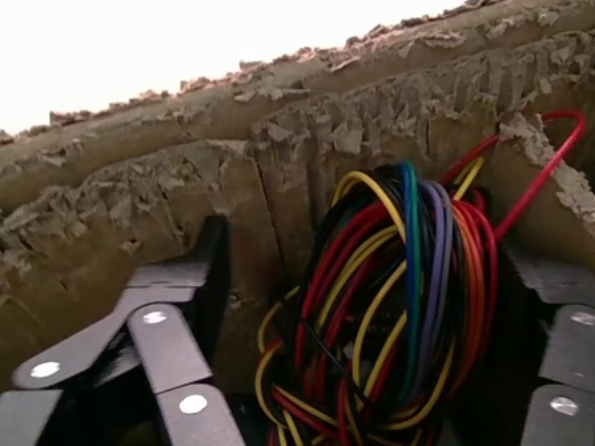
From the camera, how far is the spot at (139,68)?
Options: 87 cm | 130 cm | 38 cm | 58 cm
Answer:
58 cm
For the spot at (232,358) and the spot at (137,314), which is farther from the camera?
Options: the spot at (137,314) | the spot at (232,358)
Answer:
the spot at (232,358)
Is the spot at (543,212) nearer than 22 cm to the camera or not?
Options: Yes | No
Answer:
Yes
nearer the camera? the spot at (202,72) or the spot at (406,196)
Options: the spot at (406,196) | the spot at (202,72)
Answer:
the spot at (406,196)
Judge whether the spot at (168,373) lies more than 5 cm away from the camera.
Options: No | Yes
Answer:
Yes
